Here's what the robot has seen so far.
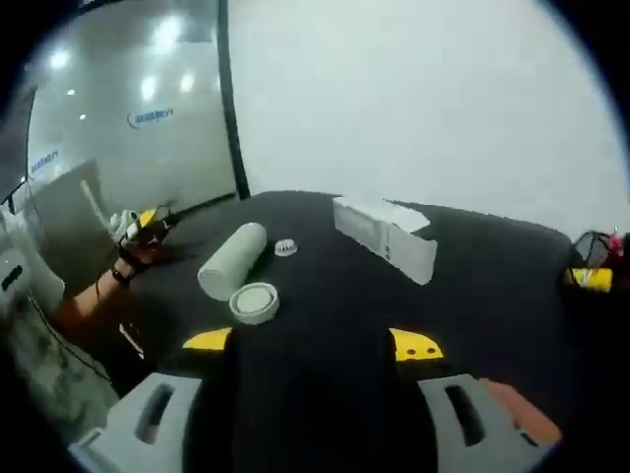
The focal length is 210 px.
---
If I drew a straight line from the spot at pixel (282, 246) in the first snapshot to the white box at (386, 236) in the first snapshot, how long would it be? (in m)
About 0.181m, straight-line.
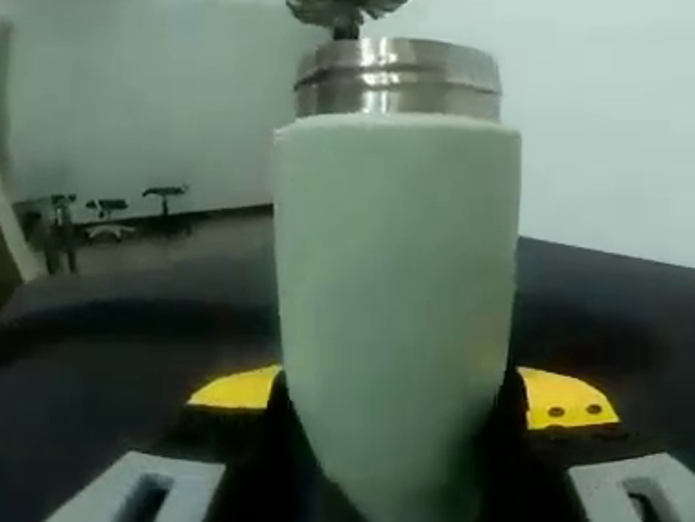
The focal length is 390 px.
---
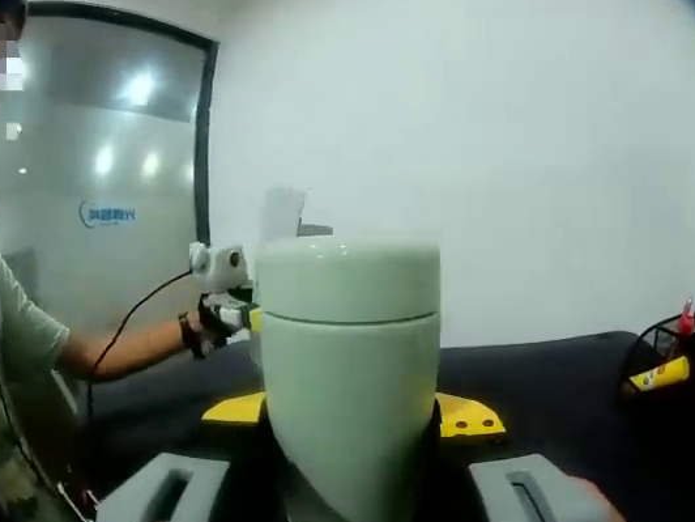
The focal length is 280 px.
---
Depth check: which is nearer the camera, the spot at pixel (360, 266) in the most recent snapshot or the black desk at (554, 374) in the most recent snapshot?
The closer one is the spot at pixel (360, 266) in the most recent snapshot.
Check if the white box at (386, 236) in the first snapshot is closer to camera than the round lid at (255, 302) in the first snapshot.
no
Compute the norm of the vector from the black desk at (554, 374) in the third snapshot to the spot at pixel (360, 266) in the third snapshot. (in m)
Around 0.477m, point to point.
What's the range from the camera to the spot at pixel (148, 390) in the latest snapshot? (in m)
It's roughly 0.468m from the lens.
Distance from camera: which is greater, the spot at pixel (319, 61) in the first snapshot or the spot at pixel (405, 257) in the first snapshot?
The farther one is the spot at pixel (319, 61) in the first snapshot.
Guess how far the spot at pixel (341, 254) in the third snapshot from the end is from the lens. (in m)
0.342m.
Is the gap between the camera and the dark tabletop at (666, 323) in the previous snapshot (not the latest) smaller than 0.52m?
yes
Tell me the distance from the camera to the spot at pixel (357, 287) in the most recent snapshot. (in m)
Maybe 0.064m.
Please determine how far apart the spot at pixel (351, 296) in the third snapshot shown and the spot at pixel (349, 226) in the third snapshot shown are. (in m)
The distance is about 0.677m.
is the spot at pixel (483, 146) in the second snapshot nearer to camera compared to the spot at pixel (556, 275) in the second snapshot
yes
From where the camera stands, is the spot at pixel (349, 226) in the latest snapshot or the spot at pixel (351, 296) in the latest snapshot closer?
Should be the spot at pixel (351, 296) in the latest snapshot.
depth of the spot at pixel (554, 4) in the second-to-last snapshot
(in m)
I'd say 0.417m.
